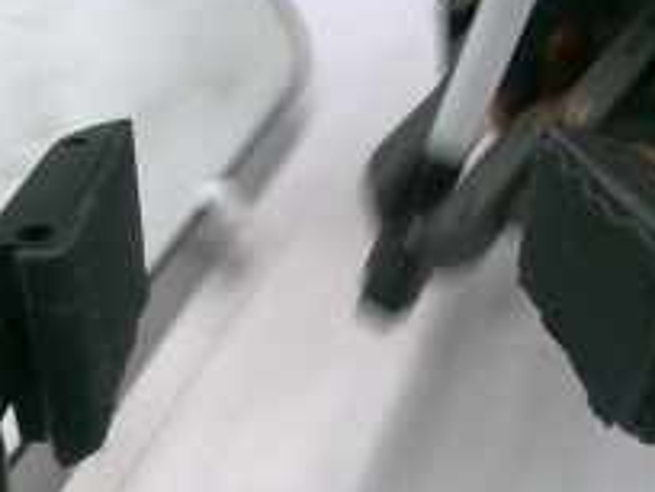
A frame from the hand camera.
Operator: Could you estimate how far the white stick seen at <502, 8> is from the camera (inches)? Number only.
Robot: 5.9
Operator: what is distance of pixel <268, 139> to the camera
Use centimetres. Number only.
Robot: 34.6
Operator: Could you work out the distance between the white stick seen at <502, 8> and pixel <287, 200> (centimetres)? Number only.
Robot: 18.4
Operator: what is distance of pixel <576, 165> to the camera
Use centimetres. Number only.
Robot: 10.1
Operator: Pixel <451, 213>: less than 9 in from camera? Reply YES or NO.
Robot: YES
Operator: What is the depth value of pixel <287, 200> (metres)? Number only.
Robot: 0.322
